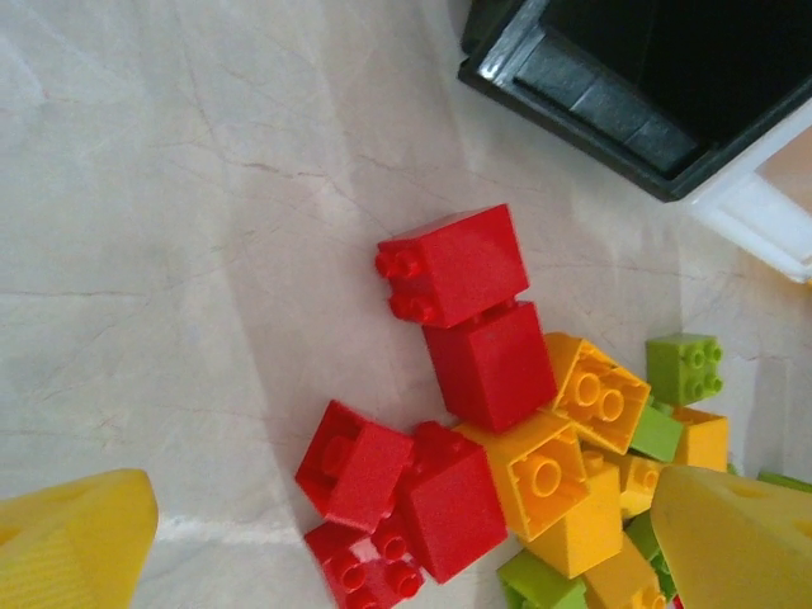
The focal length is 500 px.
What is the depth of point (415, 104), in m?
0.189
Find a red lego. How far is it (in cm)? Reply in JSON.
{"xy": [449, 269], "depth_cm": 16.3}
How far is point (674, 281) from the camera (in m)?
0.266
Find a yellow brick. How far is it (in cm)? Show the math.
Location: (588, 536)
Edges: (556, 568), (618, 477)
Span in the image = sqrt((618 - 556)^2 + (568 - 477)^2) = 110 px
True span: about 4.5 cm
Distance = focal length * true span / span in the image = 500 * 4.5 / 110 = 20.5 cm
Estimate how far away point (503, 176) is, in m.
0.210
